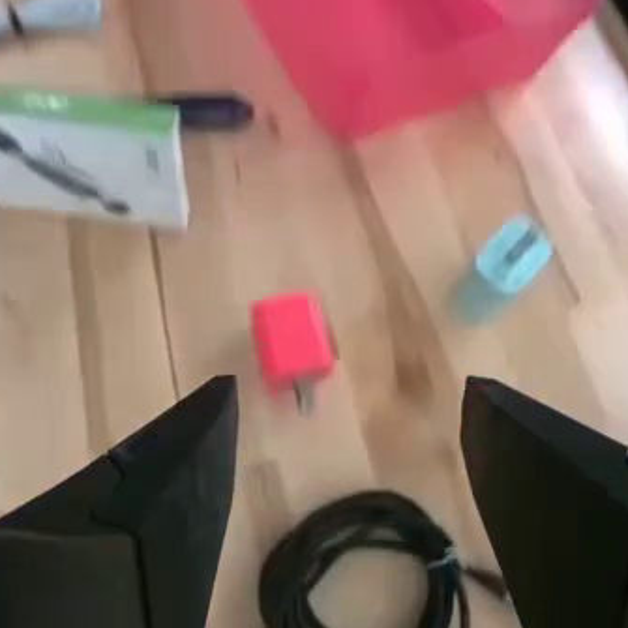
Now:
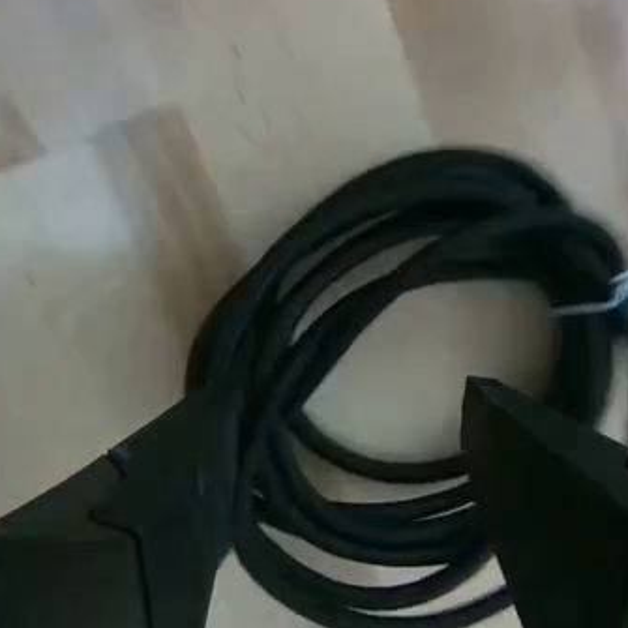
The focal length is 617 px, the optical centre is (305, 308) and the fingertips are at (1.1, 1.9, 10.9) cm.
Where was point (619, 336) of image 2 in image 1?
[454, 589]
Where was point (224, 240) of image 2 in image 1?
[287, 520]
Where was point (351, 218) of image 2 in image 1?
[333, 512]
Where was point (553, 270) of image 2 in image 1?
[425, 550]
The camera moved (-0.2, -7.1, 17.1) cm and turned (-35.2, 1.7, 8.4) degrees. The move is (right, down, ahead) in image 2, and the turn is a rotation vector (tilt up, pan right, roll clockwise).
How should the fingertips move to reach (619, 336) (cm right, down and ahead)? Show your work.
In image 1: (454, 589)
Lens distortion: small
Without the rotation = (454, 589) rotated by (35.2, -1.7, -8.4) degrees = (435, 170)
Disparity in x = 435 − 619 = -184 px
Pixels from centre = 435 − 305 = 130 px
Depth = (focal length × move right − pixels from centre × move ahead) / disparity = (617 × (-0.2) − 130 × 17.1) / (-184) = (-123.4 − 2223) / (-184) = -2346.4 / (-184) = 12.8 cm
Right of the camera = (x − centre x) × depth / focal length = (619 − 305) × 12.8 / 617 = 6.5 cm
Down from the camera = (y − centre y) × depth / focal length = (336 − 308) × 12.8 / 617 = 0.6 cm
Offset = (right, down, depth) − fingertips = (6.5, 0.6, 12.8) − (1.1, 1.9, 10.9) = (5.4, -1.3, 1.9) cm
Is that point where the fingertips would close? no
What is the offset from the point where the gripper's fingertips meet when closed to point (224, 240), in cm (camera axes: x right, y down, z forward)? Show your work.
In image 1: (287, 520)
Lens distortion: small
Without the rotation = (287, 520) rotated by (35.2, -1.7, -8.4) degrees = (271, 131)
Disparity in y = 131 − 240 = -109 px
Pixels from centre = 131 − 308 = -177 px
Depth = (focal length × move down − pixels from centre × move ahead) / disparity = (617 × (-7.1) − (-177) × 17.1) / (-109) = (-4380.7 − (-3026.7)) / (-109) = -1354 / (-109) = 12.4 cm
Right of the camera = (x − centre x) × depth / focal length = (224 − 305) × 12.4 / 617 = -1.6 cm
Down from the camera = (y − centre y) × depth / focal length = (240 − 308) × 12.4 / 617 = -1.4 cm
Offset = (right, down, depth) − fingertips = (-1.6, -1.4, 12.4) − (1.1, 1.9, 10.9) = (-2.7, -3.3, 1.5) cm
Is that point where the fingertips would close? no
